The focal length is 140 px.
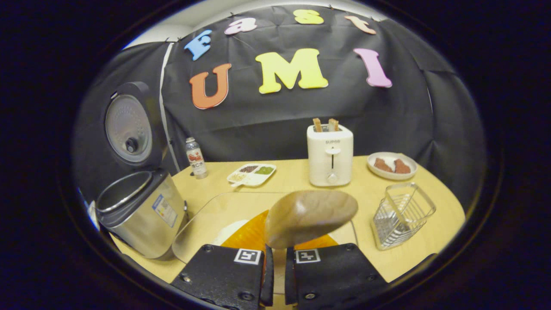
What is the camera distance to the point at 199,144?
2.545ft

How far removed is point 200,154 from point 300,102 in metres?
0.53

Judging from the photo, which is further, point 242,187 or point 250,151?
point 250,151

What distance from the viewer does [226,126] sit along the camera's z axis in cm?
71.9

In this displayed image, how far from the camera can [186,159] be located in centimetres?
81.5

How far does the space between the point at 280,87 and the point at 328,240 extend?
2.367 feet

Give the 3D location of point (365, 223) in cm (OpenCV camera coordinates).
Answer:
(18.5, 15.8, 21.4)

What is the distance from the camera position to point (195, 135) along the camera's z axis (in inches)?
29.83

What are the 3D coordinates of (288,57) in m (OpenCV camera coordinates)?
(0.061, -0.610, 0.559)

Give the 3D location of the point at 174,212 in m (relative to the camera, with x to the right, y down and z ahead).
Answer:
(-0.207, 0.125, 0.199)

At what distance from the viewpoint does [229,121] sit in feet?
2.33

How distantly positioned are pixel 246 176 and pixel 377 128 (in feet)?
2.25

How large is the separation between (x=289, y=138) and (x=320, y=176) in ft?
1.19

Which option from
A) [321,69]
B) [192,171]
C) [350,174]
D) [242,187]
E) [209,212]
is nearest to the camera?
[209,212]

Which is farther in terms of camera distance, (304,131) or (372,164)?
(304,131)

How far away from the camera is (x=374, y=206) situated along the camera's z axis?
0.829 ft

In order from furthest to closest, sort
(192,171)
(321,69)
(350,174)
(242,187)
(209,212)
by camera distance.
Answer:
(192,171), (321,69), (242,187), (350,174), (209,212)

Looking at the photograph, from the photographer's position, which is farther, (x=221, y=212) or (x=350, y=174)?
(x=350, y=174)

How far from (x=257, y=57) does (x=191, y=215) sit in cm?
86.6

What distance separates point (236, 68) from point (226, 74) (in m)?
0.07

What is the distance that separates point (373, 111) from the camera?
0.54 m

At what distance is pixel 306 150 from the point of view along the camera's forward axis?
692mm

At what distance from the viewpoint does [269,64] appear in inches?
23.06
